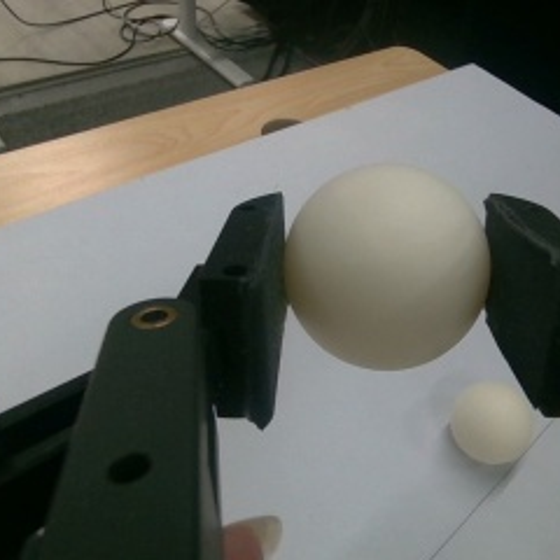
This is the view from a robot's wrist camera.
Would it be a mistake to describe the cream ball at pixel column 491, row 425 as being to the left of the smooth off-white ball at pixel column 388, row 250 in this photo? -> Yes.
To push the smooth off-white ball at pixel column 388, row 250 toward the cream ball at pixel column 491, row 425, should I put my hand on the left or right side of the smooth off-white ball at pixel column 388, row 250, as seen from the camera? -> Left.
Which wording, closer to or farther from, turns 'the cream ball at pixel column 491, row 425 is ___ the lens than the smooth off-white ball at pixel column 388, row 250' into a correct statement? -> Farther from.
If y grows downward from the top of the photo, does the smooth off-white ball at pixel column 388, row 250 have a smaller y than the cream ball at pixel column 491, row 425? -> Yes.
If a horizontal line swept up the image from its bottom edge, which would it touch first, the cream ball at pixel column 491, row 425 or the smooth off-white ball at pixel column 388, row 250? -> The cream ball.
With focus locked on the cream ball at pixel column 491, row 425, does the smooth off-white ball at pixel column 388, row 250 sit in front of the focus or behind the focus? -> In front of the focus.
